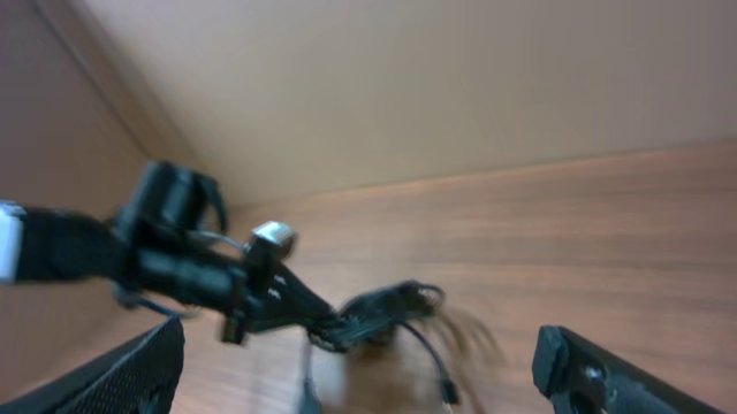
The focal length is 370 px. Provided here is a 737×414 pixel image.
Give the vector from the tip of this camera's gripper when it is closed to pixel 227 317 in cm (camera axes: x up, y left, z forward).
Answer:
(-7.1, 12.9, 25.6)

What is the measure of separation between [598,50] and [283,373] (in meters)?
0.569

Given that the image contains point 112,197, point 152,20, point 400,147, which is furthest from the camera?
point 112,197

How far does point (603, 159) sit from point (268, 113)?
0.635 metres

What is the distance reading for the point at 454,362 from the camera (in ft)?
1.214

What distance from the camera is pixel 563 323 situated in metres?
0.355

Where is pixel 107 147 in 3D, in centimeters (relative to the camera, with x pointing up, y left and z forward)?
(13.8, 60.8, 87.5)

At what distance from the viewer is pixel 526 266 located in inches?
17.05

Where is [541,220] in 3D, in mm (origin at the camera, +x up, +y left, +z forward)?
(-19, -232, 488)

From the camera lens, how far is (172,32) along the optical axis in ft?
2.566

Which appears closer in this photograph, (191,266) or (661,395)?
(661,395)

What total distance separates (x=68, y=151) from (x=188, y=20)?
0.399m

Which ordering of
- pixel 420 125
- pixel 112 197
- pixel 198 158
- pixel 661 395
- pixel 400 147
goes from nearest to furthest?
pixel 661 395
pixel 420 125
pixel 400 147
pixel 112 197
pixel 198 158

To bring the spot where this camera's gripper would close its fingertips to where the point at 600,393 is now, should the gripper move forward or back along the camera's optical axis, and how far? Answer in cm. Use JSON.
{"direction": "back", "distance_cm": 2.3}

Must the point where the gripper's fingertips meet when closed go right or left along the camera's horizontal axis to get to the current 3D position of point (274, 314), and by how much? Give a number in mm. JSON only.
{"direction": "left", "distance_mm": 85}

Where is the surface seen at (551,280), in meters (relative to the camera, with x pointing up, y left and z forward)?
(-0.081, -0.202, 0.403)

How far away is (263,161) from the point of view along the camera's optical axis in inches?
36.35

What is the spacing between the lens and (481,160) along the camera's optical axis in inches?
25.56

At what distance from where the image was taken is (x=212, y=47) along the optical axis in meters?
0.762

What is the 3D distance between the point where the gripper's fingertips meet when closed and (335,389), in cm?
35.2

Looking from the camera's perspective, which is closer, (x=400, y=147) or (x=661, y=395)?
(x=661, y=395)

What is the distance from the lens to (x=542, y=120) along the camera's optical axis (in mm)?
560

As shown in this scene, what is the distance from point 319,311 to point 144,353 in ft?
1.013

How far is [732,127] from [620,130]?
115mm

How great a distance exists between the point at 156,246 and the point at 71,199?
652mm

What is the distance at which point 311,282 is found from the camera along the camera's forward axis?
59.6 cm
